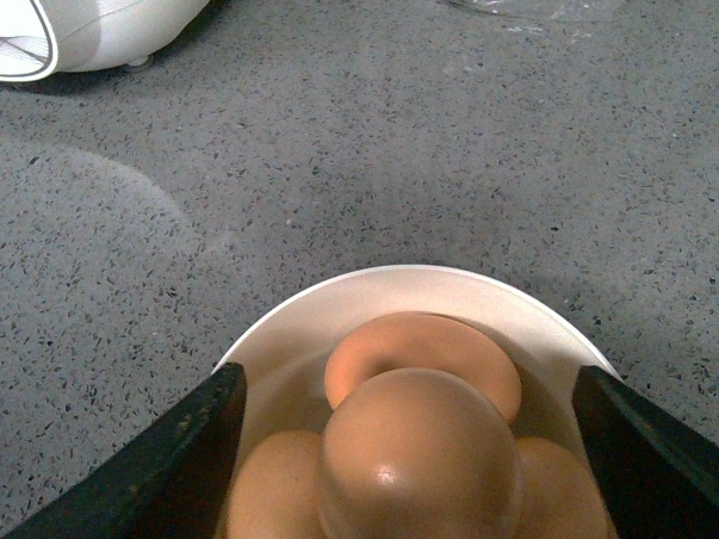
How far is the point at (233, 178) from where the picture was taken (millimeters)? From the viewpoint of this photo, the point at (233, 178) is 220 millimeters away.
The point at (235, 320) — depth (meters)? The z-distance from the camera to the point at (235, 320) is 0.183 meters.
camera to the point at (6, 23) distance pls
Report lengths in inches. From where the picture was taken, the point at (6, 23) is about 7.9 inches away.
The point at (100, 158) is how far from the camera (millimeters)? The point at (100, 158) lies at roughly 234 millimeters from the camera.
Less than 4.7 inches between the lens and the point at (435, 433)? Yes.
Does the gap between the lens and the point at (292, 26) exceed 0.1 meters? Yes.
